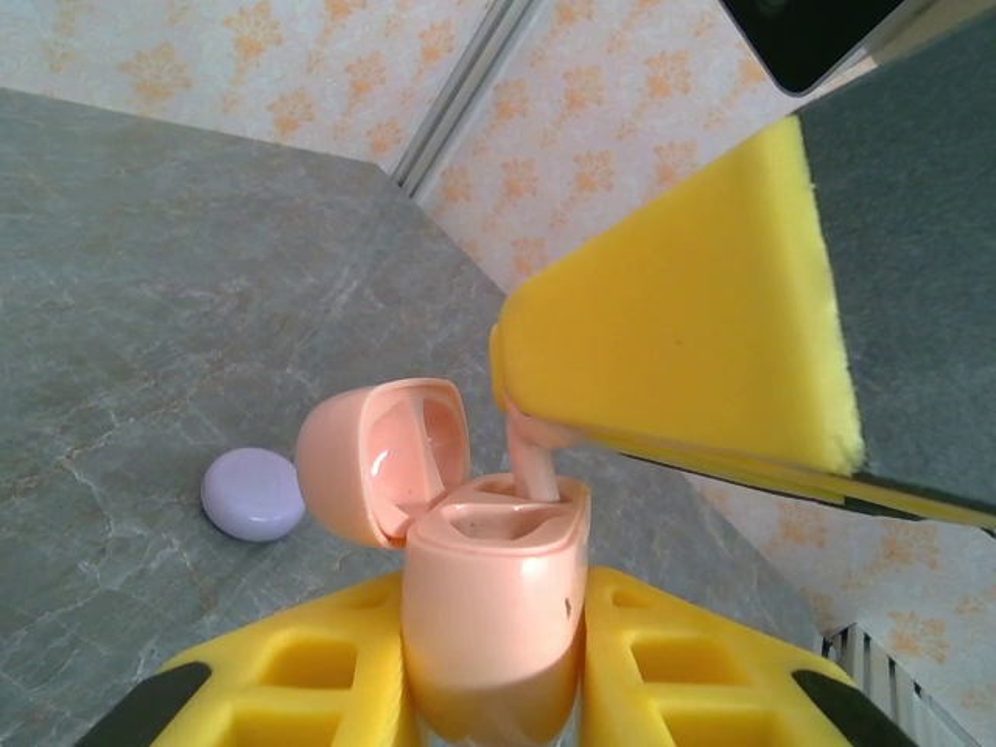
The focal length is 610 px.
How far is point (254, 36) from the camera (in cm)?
54.0
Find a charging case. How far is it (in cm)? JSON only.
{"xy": [495, 599], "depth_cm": 6.5}
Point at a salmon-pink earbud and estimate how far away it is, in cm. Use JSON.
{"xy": [533, 456], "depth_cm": 8.8}
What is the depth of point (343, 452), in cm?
7.1
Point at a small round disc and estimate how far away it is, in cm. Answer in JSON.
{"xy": [252, 494], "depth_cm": 28.5}
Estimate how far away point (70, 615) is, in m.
0.224
